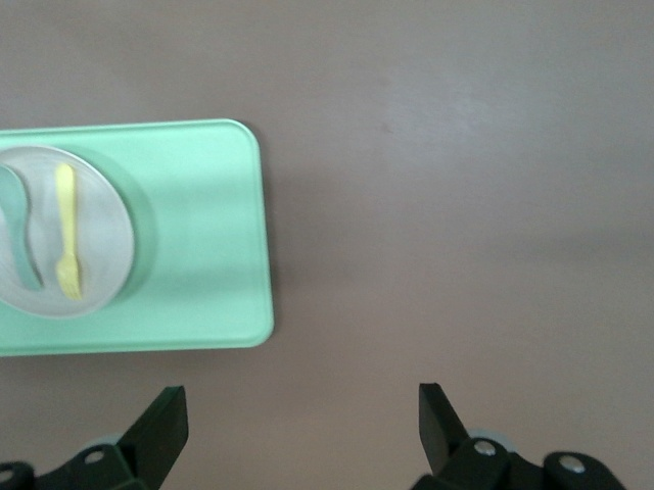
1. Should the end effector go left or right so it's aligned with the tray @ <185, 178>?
left
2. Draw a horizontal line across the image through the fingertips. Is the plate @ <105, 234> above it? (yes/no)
Yes.
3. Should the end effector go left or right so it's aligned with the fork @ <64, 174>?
left
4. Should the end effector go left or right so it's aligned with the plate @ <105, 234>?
left
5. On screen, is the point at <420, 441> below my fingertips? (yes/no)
Yes.
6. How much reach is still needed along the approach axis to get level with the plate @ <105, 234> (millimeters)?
299
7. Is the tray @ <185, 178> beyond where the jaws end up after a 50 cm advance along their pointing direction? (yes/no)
No.
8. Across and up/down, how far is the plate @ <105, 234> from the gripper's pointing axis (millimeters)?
left 245 / up 40
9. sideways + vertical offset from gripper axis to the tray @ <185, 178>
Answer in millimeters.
left 147 / up 104
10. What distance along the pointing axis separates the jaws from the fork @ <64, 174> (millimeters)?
288
